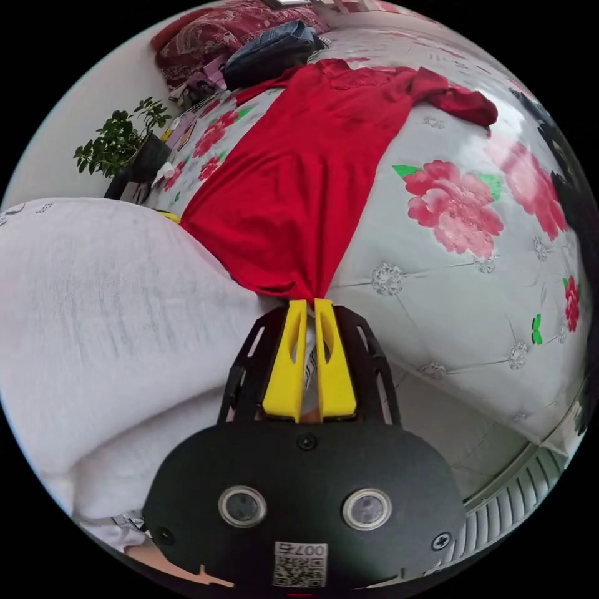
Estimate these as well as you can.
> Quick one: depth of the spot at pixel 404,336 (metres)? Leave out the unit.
0.169
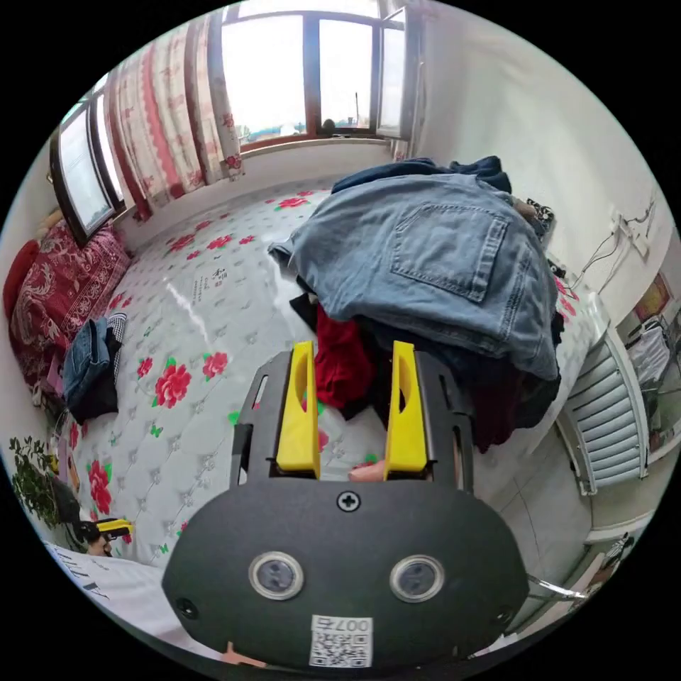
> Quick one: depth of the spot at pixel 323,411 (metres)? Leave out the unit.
0.446
